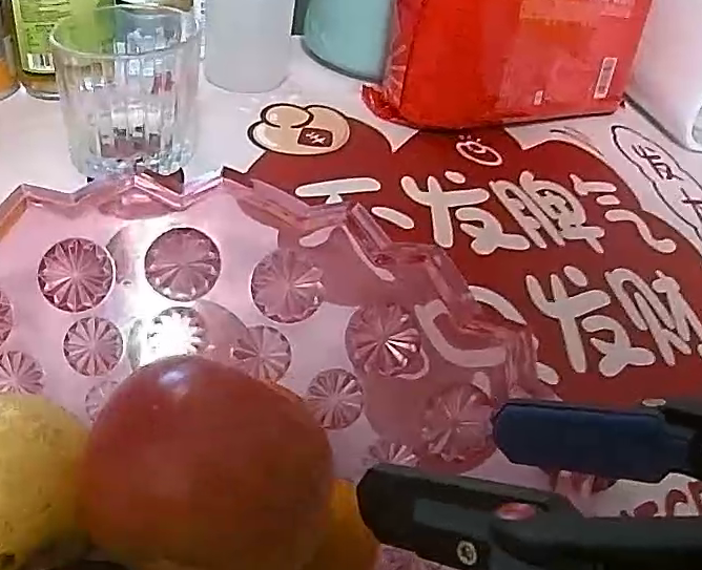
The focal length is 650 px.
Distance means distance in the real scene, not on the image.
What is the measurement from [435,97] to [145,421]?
0.359m

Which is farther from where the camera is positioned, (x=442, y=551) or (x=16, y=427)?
(x=16, y=427)

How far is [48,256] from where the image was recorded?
0.235 meters

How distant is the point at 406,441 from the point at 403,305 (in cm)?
5.1

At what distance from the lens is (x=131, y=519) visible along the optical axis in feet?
0.453

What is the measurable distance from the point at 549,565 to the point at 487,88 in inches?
16.04

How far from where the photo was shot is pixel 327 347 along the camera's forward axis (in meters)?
0.252

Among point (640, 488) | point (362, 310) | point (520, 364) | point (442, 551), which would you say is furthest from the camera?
point (640, 488)

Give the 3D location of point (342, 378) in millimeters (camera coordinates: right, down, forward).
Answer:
(-3, 36, 247)

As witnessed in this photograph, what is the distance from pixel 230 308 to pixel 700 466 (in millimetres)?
181

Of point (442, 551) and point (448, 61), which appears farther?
point (448, 61)

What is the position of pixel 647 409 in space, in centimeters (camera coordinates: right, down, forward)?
(7.9, 2.7, 15.5)

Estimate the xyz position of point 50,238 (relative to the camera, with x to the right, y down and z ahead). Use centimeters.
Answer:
(-11.5, -2.2, 23.5)

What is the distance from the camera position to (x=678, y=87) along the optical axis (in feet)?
1.834

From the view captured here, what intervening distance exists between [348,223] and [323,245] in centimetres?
1.3

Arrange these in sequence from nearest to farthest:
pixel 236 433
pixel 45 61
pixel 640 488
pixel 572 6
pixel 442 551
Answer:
pixel 442 551
pixel 236 433
pixel 640 488
pixel 45 61
pixel 572 6

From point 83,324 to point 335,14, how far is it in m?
0.344

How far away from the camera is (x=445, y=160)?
44.0 cm

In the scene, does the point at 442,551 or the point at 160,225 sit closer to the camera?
the point at 442,551

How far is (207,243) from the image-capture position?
0.839 feet

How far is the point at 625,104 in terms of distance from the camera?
2.053ft

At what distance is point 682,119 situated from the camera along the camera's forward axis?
0.569 m

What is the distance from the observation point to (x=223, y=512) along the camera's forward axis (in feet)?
0.460
